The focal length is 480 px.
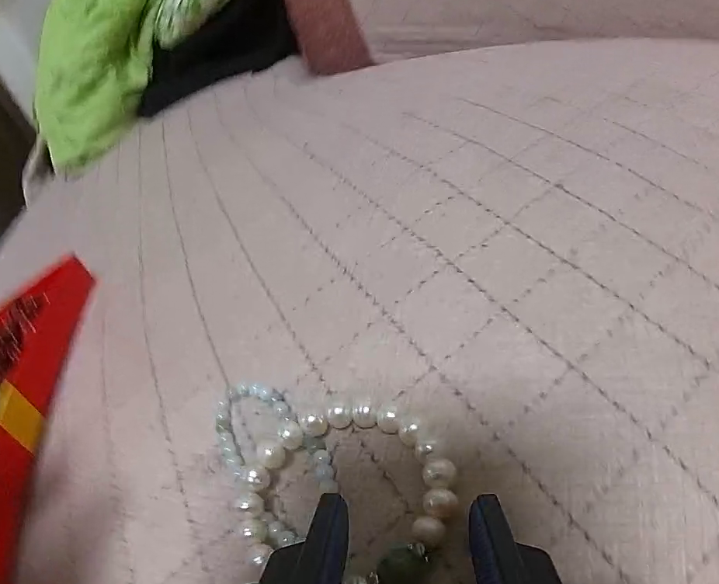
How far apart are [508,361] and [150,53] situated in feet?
2.30

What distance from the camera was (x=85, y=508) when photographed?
17.1 centimetres

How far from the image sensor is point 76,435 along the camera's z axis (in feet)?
0.68

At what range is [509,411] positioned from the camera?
0.448 ft

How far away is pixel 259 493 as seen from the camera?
5.77 inches

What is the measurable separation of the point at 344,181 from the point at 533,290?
0.14 metres

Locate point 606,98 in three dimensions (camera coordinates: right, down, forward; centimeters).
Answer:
(15.2, -13.3, 26.2)

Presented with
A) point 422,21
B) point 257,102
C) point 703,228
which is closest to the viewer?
point 703,228

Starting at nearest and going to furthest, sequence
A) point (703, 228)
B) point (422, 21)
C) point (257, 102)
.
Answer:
point (703, 228) < point (422, 21) < point (257, 102)

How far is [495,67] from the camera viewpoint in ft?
1.15

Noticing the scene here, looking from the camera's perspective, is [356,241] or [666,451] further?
[356,241]

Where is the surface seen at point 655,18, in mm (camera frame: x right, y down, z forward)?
(274, -290, 348)

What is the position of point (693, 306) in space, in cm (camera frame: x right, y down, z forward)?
(11.5, 0.0, 13.7)

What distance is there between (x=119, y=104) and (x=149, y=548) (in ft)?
2.10

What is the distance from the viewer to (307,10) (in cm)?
48.8

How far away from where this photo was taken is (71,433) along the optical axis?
0.21 m

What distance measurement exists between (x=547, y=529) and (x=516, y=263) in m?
0.10

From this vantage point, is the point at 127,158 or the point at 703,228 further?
the point at 127,158

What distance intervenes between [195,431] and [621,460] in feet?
0.51

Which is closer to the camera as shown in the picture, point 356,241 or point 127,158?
point 356,241

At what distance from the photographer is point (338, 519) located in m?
0.10

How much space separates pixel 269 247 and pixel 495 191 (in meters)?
0.12

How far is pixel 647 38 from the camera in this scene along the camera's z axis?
340mm
